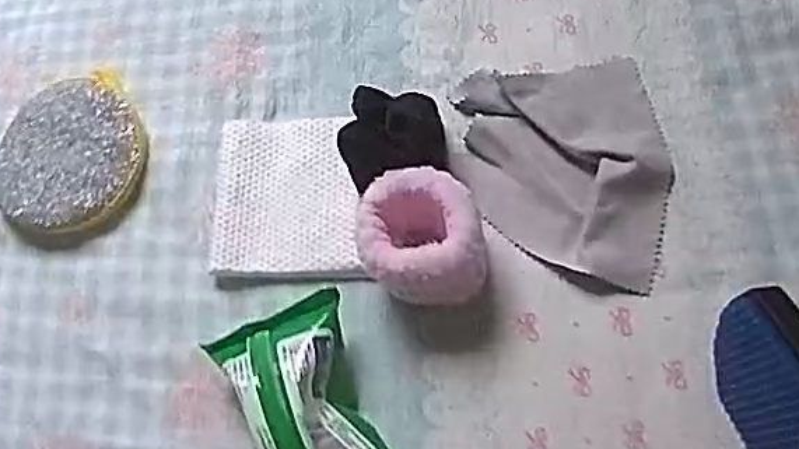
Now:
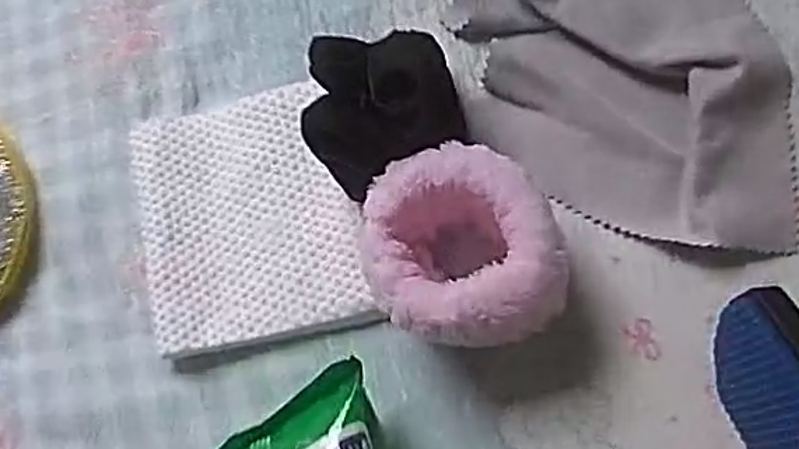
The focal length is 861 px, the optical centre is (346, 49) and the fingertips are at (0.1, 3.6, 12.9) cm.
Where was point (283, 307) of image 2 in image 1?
[298, 255]
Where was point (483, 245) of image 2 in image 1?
[432, 233]
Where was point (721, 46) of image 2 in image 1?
[626, 148]
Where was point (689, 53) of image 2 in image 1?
[603, 148]
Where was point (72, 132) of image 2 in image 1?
[182, 117]
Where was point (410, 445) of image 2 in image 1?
[359, 363]
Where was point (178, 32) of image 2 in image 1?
[271, 67]
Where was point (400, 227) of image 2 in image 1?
[383, 211]
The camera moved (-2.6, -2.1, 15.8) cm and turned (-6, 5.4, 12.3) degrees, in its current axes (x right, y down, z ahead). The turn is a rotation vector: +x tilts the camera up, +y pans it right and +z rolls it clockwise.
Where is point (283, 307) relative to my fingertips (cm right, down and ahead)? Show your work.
Same point in image 1: (298, 255)
Lens distortion: small
Corrected for the turn = (298, 255) rotated by (6, -5.4, -12.3) degrees = (253, 177)
Disparity in y = 177 - 307 = -130 px
Pixels from centre = 177 - 49 = 128 px
Depth = (focal length * move down - pixels from centre * move ahead) / disparity = (861 * (-2.1) - 128 * 15.8) / (-130) = (-1808.1 - 2022.4) / (-130) = -3830.5 / (-130) = 29.5 cm
Right of the camera ≈ -2.2 cm
Down from the camera ≈ 9.1 cm
Offset = (right, down, depth) - fingertips = (-2.2, 9.1, 29.5) - (0.1, 3.6, 12.9) = (-2.3, 5.5, 16.6) cm
Between the fingers? no
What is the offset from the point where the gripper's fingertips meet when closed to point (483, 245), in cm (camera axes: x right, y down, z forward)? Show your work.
Same point in image 1: (432, 233)
Lens distortion: small
Corrected for the turn = (432, 233) rotated by (6, -5.4, -12.3) degrees = (377, 127)
Disparity in y = 127 - 245 = -118 px
Pixels from centre = 127 - 49 = 78 px
Depth = (focal length * move down - pixels from centre * move ahead) / disparity = (861 * (-2.1) - 78 * 15.8) / (-118) = (-1808.1 - 1232.4) / (-118) = -3040.5 / (-118) = 25.8 cm
Right of the camera ≈ 4.2 cm
Down from the camera ≈ 6.0 cm
Offset = (right, down, depth) - fingertips = (4.2, 6.0, 25.8) - (0.1, 3.6, 12.9) = (4.1, 2.4, 12.9) cm
Between the fingers? no
